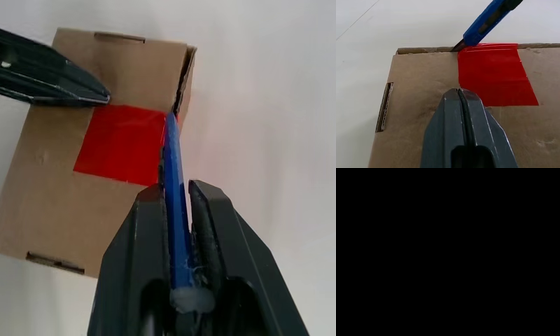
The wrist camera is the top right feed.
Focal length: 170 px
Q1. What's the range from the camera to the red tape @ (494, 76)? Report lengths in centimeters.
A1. roughly 11.7 centimeters

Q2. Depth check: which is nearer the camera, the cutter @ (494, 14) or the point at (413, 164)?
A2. the point at (413, 164)

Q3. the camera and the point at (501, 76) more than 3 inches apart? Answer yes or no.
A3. yes

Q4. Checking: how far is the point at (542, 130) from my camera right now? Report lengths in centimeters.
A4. roughly 9.1 centimeters

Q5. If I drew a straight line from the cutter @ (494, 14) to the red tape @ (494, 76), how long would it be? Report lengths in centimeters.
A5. roughly 4.1 centimeters

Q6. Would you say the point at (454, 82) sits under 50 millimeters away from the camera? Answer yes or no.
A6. no

